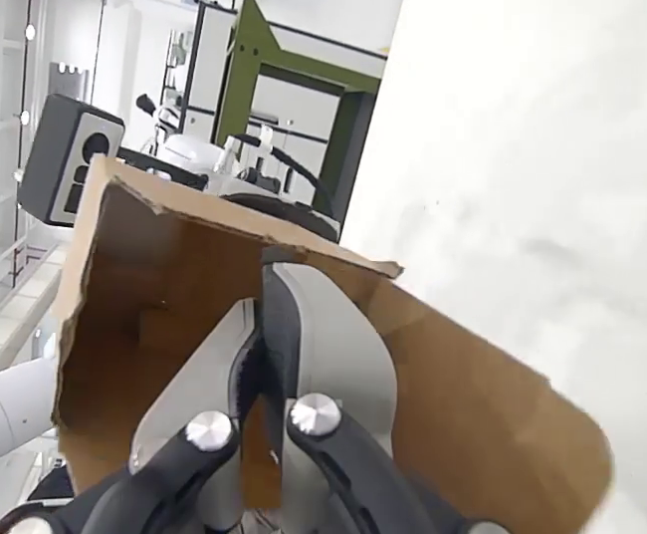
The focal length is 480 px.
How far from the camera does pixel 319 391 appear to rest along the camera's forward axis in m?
0.10

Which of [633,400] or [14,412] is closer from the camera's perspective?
[633,400]

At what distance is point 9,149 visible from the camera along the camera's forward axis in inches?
207.46

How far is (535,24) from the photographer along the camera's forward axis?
354 mm

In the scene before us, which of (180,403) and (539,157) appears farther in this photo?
(539,157)

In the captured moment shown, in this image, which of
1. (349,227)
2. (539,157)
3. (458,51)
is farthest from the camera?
(349,227)

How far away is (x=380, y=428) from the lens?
96 mm

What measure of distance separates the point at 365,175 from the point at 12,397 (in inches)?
19.13

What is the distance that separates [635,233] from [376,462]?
0.24m

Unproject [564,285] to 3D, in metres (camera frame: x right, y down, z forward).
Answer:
(0.146, 0.010, 0.295)

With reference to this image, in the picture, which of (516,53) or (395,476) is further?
(516,53)

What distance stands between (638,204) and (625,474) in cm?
13.9

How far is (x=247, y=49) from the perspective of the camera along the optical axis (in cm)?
82.6

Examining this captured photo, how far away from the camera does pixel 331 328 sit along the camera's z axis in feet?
0.34

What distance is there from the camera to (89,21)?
5.27 m

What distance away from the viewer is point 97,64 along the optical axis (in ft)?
17.55

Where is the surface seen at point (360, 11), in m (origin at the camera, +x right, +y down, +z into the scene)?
(0.169, -1.208, 2.260)

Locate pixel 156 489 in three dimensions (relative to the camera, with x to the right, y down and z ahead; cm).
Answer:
(-2.7, 3.6, 7.3)

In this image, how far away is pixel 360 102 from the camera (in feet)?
3.76

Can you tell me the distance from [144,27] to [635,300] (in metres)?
6.14

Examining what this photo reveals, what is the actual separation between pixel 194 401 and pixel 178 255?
10.8cm

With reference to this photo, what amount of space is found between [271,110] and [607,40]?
1308 millimetres

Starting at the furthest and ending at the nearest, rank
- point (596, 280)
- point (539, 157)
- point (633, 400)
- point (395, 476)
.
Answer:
point (539, 157) → point (596, 280) → point (633, 400) → point (395, 476)
